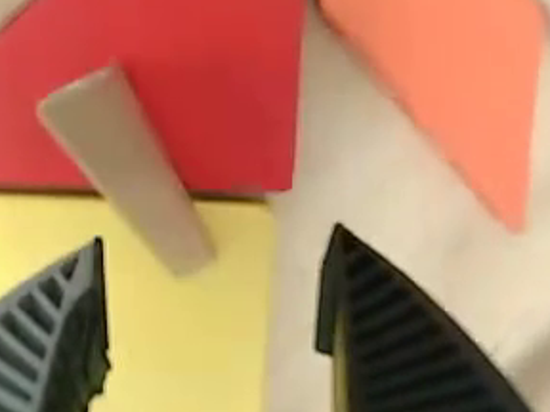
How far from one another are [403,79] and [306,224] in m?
0.03

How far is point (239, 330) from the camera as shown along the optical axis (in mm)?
143

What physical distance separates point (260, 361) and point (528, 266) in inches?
1.90

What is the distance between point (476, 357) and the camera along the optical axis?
0.10m

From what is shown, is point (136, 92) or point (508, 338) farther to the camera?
point (508, 338)

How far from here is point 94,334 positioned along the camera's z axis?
113 mm

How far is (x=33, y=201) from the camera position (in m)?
0.14

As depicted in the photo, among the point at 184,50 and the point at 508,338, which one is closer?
the point at 184,50

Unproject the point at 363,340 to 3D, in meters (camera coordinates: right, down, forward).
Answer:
(0.010, 0.016, 0.105)

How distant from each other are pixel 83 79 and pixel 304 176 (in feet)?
0.14

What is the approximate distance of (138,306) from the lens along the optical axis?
0.462 feet

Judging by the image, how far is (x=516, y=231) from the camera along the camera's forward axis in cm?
14.9

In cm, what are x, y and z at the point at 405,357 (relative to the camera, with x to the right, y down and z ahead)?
(1.5, 1.7, 10.2)

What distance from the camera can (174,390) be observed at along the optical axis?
0.472 ft

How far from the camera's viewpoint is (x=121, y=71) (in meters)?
0.13

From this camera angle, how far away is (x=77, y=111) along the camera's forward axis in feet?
0.40

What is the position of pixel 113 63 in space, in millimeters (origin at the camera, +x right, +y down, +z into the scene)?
(-25, -22, 133)

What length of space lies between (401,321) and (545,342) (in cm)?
5.6

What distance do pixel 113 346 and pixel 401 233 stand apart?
5.2 centimetres

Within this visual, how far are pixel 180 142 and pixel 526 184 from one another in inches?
2.27
